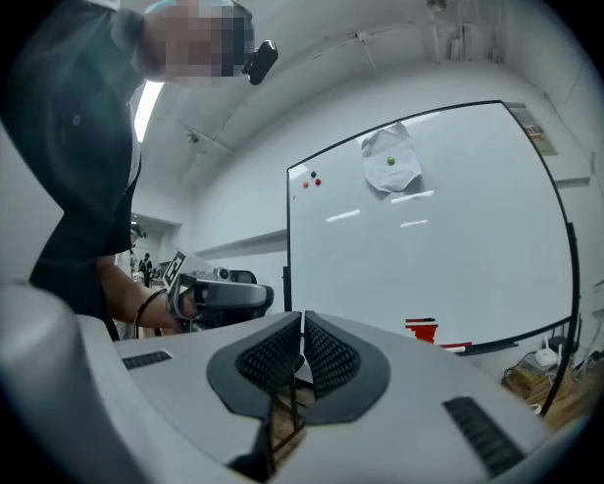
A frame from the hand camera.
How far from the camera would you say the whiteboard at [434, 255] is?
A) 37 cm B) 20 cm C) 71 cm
A) 37 cm

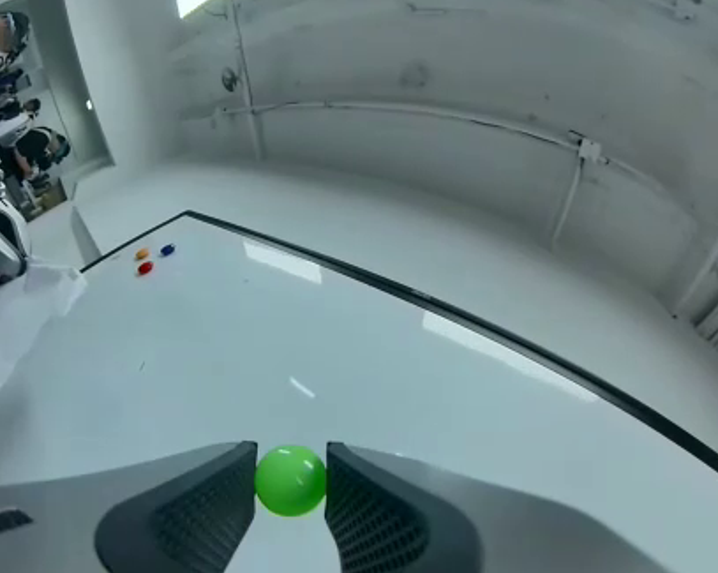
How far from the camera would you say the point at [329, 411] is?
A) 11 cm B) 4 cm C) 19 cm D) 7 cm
C) 19 cm

